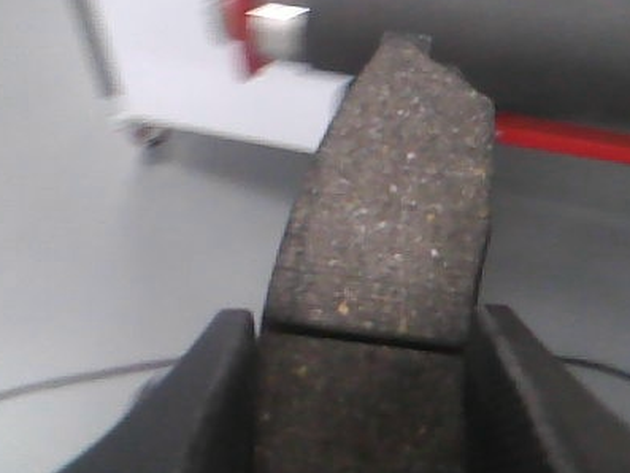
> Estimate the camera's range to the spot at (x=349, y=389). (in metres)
Close to 0.112 m.
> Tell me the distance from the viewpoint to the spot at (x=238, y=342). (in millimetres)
Estimated at 106 mm.
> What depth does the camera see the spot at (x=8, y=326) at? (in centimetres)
132.8 cm, roughly.
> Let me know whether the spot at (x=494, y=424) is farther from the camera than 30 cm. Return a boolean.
false
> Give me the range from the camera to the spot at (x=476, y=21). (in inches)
Close to 22.5 in.
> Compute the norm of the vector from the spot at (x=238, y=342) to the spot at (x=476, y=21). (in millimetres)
Somewhere around 514 mm.
